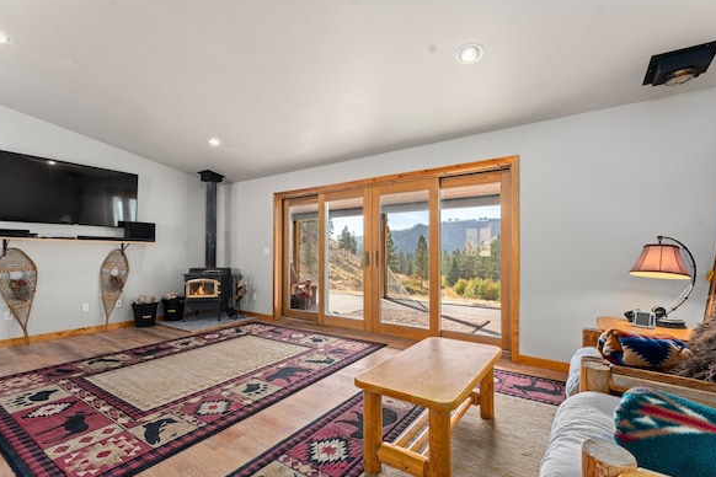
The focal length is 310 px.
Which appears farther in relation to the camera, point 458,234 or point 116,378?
point 458,234

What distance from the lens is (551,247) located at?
122 inches

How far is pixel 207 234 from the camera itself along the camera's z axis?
5.53 m

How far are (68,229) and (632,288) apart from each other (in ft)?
21.5

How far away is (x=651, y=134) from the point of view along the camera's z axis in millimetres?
2722

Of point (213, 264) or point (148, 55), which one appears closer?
point (148, 55)

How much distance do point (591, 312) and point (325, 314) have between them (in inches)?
132

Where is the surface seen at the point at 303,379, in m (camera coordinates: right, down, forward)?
(-0.49, 1.26, 2.73)

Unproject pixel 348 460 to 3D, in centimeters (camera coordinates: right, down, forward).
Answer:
(-5, 122, 167)

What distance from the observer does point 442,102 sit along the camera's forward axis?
2.98 meters

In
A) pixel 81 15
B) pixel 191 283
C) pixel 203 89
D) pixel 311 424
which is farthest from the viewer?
pixel 191 283

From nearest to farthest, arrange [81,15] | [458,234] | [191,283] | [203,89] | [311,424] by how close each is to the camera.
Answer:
[311,424] < [81,15] < [203,89] < [458,234] < [191,283]

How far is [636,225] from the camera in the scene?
9.00 feet

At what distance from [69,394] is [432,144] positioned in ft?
14.0

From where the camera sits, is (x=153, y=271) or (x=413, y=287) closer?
(x=413, y=287)

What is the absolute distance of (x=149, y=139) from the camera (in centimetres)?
438

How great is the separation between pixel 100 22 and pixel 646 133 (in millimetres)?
4546

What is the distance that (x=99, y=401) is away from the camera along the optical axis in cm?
229

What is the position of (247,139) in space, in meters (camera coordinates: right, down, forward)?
(-1.45, -1.29, 4.12)

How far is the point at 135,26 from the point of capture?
2.44m

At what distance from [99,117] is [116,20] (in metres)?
2.04

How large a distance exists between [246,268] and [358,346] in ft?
9.80

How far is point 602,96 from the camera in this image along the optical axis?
2735 millimetres
